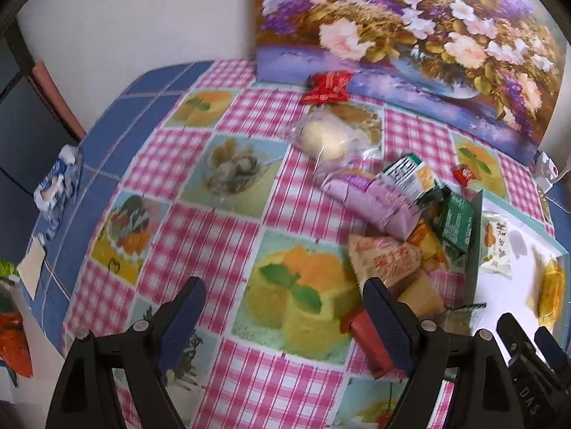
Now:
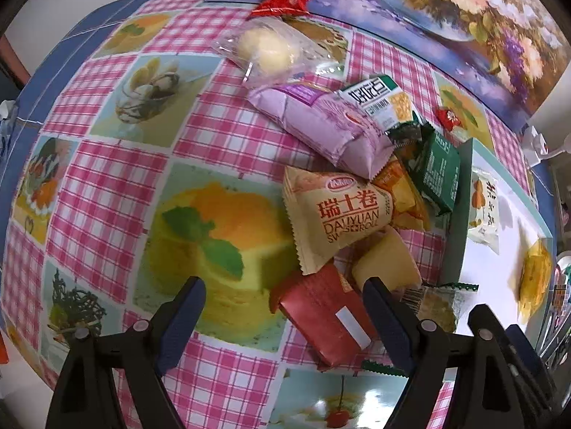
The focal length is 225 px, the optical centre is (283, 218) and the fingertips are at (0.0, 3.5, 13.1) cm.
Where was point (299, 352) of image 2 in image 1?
[360, 364]
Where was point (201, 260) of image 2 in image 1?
[290, 300]
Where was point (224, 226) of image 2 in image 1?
[306, 276]
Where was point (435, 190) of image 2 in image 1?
[452, 240]
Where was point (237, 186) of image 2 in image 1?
[315, 248]
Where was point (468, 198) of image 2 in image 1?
[479, 241]
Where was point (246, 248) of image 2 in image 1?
[323, 291]
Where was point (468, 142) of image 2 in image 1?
[480, 193]
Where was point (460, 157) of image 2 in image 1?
[472, 208]
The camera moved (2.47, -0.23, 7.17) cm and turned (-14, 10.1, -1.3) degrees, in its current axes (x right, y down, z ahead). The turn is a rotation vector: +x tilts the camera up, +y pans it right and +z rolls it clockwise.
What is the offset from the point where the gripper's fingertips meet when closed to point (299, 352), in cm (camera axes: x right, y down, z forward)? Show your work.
Match in image 1: (360, 364)
Lens distortion: too large to triangulate
Estimated depth ≈ 14.0 cm
Right of the camera ≈ 1.2 cm
Down from the camera ≈ 9.5 cm
Offset = (right, down, depth) - fingertips = (1.2, 9.5, 14.0) - (0.0, 3.5, 13.1) = (1.2, 6.0, 0.9) cm
If I closed now, would that point be between the fingertips? no
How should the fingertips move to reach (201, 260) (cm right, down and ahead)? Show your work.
Match in image 1: (290, 300)
Lens distortion: too large to triangulate
Estimated depth ≈ 14.6 cm
Right of the camera ≈ -5.6 cm
Down from the camera ≈ 2.9 cm
Offset = (right, down, depth) - fingertips = (-5.6, 2.9, 14.6) - (0.0, 3.5, 13.1) = (-5.6, -0.6, 1.5) cm
If I closed now, would that point be between the fingertips? no
